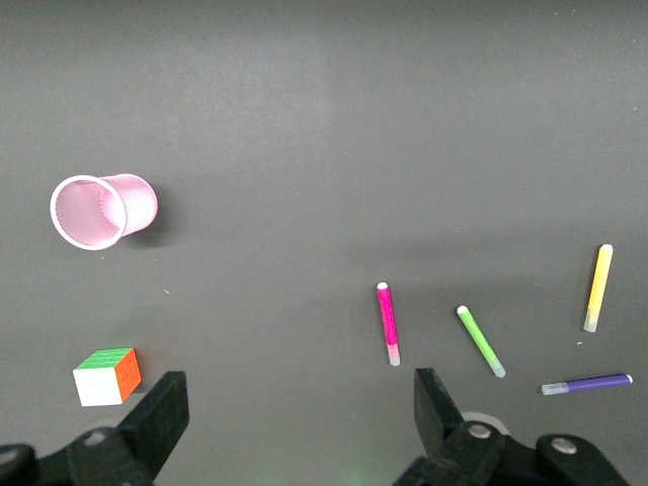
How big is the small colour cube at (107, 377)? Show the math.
Real span ≈ 8.4 cm
Edges: (101, 350), (114, 404)
Span in pixels = √((114 - 101)² + (404 - 350)²) = 56 px
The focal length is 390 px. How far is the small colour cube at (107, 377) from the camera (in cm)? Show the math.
Distance from the camera = focal length × real span / span in pixels = 390 × 8.4 / 56 = 58.5 cm
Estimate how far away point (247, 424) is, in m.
0.639
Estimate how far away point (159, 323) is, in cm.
60.1
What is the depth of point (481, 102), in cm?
51.5
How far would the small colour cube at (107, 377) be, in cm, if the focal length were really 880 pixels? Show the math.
Distance from the camera = focal length × real span / span in pixels = 880 × 8.4 / 56 = 132.0 cm
